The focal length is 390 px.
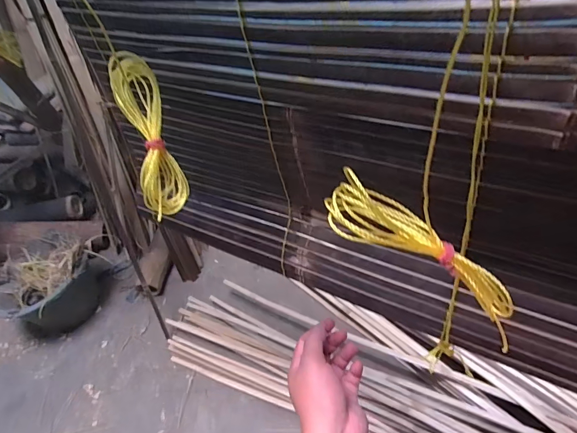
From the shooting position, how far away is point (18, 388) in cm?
91.8

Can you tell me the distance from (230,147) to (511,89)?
244mm

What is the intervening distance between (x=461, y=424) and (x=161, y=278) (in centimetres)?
76.7

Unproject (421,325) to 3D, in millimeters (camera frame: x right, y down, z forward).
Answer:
(119, 98, 348)

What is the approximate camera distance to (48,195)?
1385 millimetres

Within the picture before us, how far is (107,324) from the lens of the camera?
1015 millimetres

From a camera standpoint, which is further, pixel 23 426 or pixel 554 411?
pixel 23 426

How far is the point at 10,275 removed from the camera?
3.438ft

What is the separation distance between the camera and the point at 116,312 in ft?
3.402

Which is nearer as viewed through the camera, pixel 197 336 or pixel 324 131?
pixel 324 131

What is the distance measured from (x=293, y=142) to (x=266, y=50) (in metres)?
0.075

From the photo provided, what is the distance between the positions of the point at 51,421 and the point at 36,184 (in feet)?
2.722

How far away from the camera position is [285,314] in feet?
3.046

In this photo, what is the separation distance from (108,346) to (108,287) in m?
0.216

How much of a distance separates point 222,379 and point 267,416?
138mm

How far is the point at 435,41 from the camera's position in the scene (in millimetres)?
202

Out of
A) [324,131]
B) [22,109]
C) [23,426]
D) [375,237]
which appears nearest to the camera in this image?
[375,237]

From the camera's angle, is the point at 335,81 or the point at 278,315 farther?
the point at 278,315

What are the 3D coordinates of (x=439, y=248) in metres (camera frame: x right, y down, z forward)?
(0.067, 0.014, 0.173)

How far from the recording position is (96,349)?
0.957 m

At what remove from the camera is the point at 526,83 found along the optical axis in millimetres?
193

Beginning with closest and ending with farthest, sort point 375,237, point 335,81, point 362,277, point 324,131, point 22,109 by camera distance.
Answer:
1. point 375,237
2. point 335,81
3. point 324,131
4. point 362,277
5. point 22,109

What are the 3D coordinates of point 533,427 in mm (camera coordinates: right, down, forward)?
(391, 338, 624)
